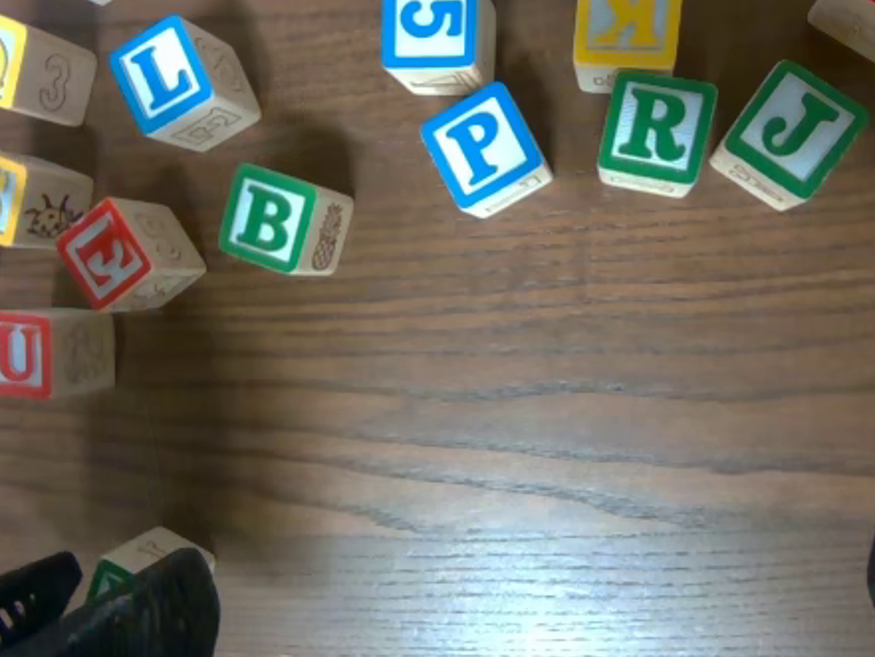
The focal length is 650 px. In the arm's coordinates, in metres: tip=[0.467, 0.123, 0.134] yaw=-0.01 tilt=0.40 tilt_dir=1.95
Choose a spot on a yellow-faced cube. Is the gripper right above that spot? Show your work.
Yellow-faced cube: at (18, 197)
Where the gripper would land: (583, 427)
Offset right in the image ≈ -0.198 m
Offset up in the image ≈ 0.079 m
Image right, in the arm's axes = (cos(yaw), sin(yaw)) = (cos(-0.01), sin(-0.01)) = (1.000, -0.010)
Image up, in the arm's axes = (-sin(yaw), cos(yaw)) = (0.010, 1.000)
Move = offset right * image right + offset up * image up = -0.198 * (1.000, -0.010) + 0.079 * (0.010, 1.000) = (-0.197, 0.081) m
New position = tip + move = (0.467, 0.123) + (-0.197, 0.081) = (0.270, 0.204) m
Length of the move = sqrt((-0.197)^2 + 0.081^2) = 0.213 m
Lined up (within 0.02 m)? 0.213 >= 0.02, so no
